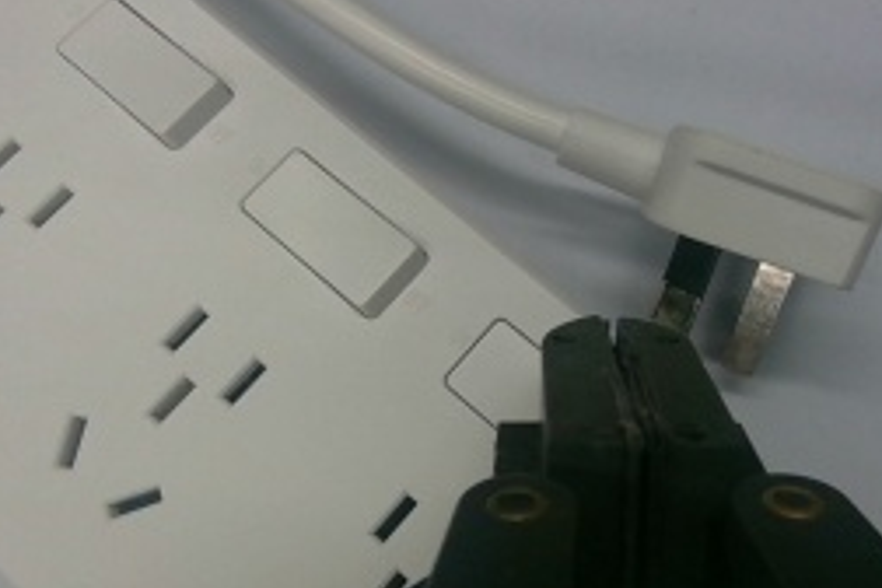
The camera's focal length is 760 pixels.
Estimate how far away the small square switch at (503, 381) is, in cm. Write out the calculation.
Real span ≈ 1.3 cm
Edge pixels: (476, 413), (534, 348)
Span in pixels = √((534 - 476)² + (413 - 348)²) = 87 px
Depth = focal length · real span / span in pixels = 760 · 1.3 / 87 = 11.4 cm
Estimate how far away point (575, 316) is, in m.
0.117
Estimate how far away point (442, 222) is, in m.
0.123
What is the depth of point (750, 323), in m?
0.132
